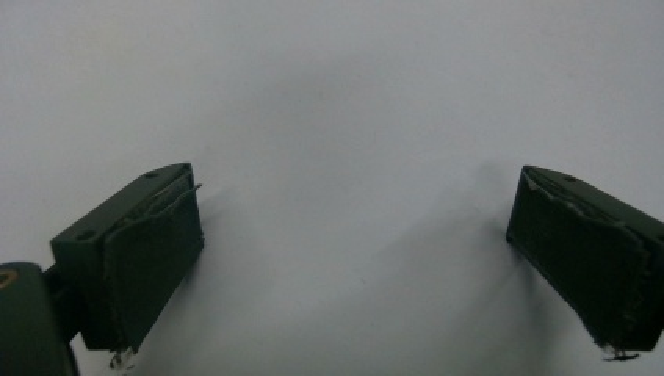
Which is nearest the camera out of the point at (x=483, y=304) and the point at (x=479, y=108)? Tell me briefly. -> the point at (x=483, y=304)
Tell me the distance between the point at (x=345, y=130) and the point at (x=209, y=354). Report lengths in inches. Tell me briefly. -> Around 3 inches.
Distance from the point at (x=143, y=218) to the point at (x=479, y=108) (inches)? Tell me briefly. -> Somewhere around 4 inches.
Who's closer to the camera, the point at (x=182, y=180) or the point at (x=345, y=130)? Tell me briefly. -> The point at (x=182, y=180) sits closer.
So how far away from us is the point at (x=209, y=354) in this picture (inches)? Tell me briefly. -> Around 4 inches.
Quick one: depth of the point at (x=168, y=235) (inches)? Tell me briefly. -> That's 3 inches.
